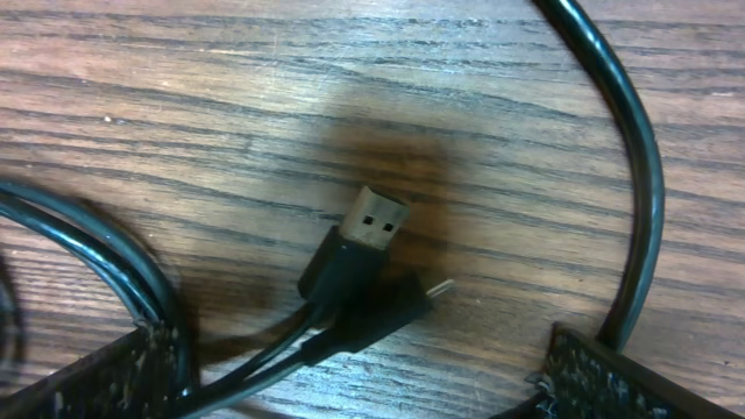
does the smaller plug @ (433, 290) sit within 4 centimeters of the gripper's straight-ahead line? Yes or no?
Answer: Yes.
Considering only straight-line distance, is the rectangular metal USB plug @ (371, 221) more than 1 centimeter from the gripper's fingertips? Yes or no?
Answer: Yes.
